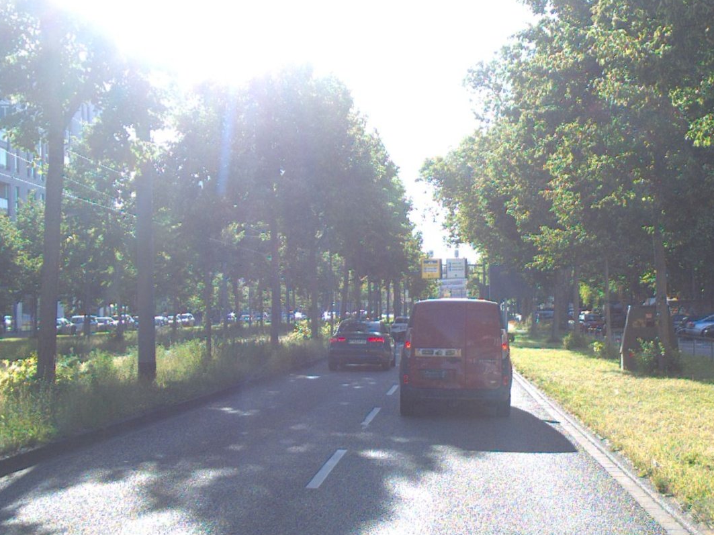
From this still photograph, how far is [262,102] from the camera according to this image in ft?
110

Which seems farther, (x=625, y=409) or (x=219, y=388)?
(x=219, y=388)

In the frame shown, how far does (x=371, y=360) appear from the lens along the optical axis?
2961cm

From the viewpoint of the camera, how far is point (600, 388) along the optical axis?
854 inches

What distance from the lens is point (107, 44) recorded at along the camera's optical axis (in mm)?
16207

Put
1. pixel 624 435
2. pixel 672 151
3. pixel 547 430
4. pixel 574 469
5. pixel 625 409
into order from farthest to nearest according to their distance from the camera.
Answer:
pixel 672 151 → pixel 625 409 → pixel 547 430 → pixel 624 435 → pixel 574 469

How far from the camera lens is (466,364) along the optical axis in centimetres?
1586

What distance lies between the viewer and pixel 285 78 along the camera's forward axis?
33.3m

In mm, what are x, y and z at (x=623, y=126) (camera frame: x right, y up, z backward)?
(6385, 3240, -25634)

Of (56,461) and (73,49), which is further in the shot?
(73,49)

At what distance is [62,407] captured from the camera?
1488 centimetres

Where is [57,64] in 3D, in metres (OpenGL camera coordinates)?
(-4.17, 2.70, -15.92)

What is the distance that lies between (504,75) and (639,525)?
18.5 metres

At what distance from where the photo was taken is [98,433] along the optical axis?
533 inches

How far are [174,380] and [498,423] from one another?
8178 millimetres

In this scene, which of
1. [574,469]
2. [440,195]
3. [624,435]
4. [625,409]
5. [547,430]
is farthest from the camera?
[440,195]

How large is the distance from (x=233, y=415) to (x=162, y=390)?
2.22 metres

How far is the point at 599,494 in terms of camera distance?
941 centimetres

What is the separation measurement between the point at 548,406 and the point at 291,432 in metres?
6.17

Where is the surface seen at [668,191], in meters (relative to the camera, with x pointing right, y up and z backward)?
(6.93, 1.62, -23.66)

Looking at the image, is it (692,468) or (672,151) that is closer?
(692,468)

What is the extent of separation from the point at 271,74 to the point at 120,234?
76.3 ft

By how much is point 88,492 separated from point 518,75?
17.7 meters
